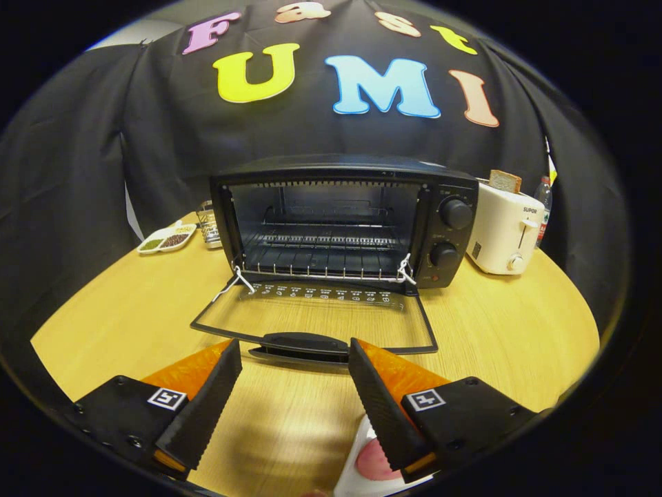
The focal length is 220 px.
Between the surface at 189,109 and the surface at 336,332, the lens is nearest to the surface at 336,332.
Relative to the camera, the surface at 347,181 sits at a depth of 0.222 meters.
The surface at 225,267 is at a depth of 0.353 meters.
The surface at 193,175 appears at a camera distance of 0.628 meters.
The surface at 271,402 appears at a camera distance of 0.154 meters.
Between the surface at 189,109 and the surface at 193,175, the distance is 0.296 meters.
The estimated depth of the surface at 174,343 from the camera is 0.200 meters.
